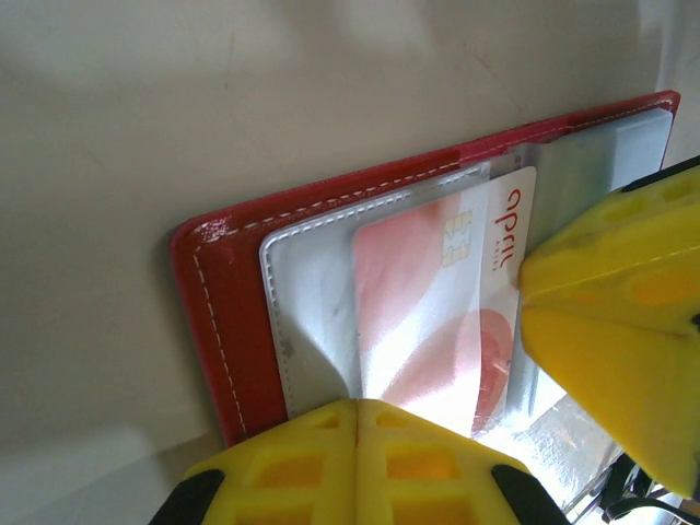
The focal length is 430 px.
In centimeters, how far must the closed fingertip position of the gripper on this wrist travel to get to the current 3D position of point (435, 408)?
2.5

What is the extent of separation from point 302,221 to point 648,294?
0.06 meters

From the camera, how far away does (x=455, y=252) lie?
9.0 cm

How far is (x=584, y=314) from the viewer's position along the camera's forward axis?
0.08 m

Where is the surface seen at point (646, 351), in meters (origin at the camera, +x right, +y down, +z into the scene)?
(0.047, 0.014, 0.067)

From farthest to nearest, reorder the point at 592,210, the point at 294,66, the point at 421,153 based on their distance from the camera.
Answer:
1. the point at 592,210
2. the point at 421,153
3. the point at 294,66

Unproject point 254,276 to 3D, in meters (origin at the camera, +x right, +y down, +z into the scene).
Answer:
(-0.015, 0.002, 0.066)

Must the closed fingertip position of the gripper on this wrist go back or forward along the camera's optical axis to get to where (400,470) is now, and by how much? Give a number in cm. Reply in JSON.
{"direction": "back", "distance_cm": 2.2}

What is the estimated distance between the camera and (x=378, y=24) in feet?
0.23

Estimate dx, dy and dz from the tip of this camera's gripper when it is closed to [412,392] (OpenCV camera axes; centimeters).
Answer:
(1.3, -0.5, 0.6)

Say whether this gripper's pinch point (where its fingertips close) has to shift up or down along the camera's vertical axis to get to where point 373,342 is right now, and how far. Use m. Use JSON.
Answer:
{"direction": "up", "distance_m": 0.019}

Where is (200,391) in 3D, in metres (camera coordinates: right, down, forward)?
(-0.026, 0.022, 0.073)

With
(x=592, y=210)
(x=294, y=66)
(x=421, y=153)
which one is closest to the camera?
(x=294, y=66)

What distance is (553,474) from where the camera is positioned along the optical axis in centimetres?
21.6

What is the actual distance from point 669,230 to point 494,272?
37mm

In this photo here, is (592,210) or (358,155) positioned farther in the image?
(592,210)

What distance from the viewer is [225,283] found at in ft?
0.21

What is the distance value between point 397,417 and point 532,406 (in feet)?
0.23

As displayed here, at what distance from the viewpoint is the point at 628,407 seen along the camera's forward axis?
2.86 inches

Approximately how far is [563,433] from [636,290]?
0.16 m

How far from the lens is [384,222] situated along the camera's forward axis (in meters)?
0.08

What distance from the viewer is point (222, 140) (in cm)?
6.1

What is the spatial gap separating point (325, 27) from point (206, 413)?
67 mm

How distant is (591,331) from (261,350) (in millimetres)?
58

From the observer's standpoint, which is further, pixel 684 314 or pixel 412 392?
pixel 412 392

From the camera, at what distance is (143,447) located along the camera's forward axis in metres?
0.07
